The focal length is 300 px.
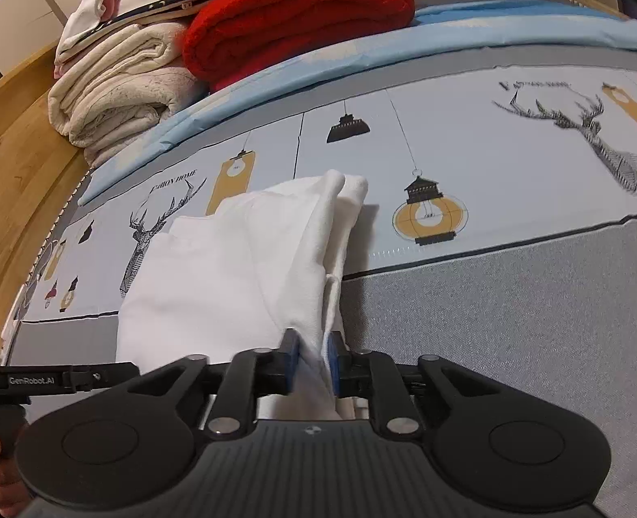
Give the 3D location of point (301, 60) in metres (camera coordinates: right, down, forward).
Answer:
(-0.037, -0.440, 0.570)

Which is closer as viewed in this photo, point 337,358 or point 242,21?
point 337,358

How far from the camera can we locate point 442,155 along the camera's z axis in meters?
0.293

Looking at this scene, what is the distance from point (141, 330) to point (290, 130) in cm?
35.4

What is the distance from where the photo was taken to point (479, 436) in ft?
0.158

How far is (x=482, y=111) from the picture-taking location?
31.1 centimetres

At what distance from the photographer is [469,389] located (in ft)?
0.236

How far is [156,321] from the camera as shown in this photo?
0.705ft

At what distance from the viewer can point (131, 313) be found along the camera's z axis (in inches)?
8.97

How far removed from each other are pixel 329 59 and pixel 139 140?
0.575m

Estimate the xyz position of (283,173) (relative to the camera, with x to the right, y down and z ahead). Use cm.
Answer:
(-4.4, -10.8, 37.5)

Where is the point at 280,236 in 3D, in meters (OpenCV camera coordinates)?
(-0.025, -0.015, 0.200)

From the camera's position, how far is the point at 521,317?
0.578 ft

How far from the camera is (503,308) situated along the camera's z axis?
0.186 m

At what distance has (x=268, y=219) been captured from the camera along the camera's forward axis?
215 mm

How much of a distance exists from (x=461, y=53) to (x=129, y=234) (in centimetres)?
68.7

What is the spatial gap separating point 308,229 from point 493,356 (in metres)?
0.148

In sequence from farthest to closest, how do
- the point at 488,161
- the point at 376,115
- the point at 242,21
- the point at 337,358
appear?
the point at 242,21
the point at 376,115
the point at 488,161
the point at 337,358

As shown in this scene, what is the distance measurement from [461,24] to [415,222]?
566 mm

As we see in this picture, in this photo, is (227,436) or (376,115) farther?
(376,115)

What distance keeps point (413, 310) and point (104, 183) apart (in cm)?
87.4

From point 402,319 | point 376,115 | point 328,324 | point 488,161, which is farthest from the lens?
point 376,115

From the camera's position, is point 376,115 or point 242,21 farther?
point 242,21
